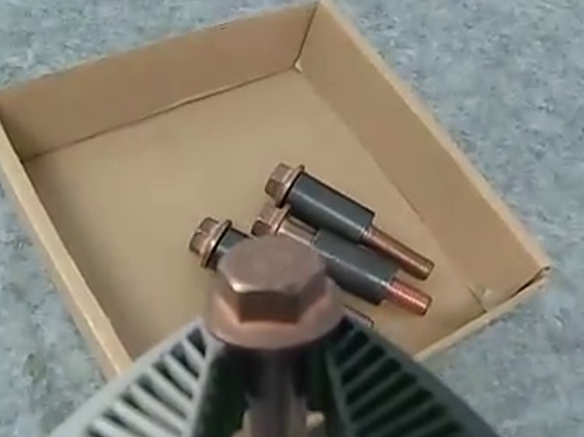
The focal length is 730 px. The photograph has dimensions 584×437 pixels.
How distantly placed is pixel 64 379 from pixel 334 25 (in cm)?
18.7

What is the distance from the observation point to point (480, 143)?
1.143 feet

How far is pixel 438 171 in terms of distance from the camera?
0.998ft

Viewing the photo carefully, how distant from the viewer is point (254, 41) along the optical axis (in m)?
0.326

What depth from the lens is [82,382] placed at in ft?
0.824

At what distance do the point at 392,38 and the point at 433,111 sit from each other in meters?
0.054

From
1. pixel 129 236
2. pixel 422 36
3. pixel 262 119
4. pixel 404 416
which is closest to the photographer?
pixel 404 416

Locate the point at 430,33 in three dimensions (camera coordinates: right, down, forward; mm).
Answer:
(74, -99, 393)

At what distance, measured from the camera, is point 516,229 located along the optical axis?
275 millimetres

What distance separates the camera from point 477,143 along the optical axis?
0.348 metres

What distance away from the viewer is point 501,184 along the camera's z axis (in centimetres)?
33.4

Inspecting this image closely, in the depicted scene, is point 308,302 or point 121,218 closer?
point 308,302

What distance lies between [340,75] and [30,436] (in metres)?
0.198

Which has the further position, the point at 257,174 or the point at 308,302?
the point at 257,174

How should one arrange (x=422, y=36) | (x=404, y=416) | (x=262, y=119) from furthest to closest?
(x=422, y=36) → (x=262, y=119) → (x=404, y=416)

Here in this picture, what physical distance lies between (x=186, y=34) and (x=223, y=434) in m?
0.228

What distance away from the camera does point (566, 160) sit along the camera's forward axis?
35.0cm

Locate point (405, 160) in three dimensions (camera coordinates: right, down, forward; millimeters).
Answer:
(50, -26, 318)

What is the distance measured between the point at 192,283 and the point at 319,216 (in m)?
0.056

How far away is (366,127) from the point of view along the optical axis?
0.333 meters

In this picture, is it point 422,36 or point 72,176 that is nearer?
point 72,176

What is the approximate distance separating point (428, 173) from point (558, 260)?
0.069 m

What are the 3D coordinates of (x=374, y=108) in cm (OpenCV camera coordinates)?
(3.7, -4.9, 32.6)
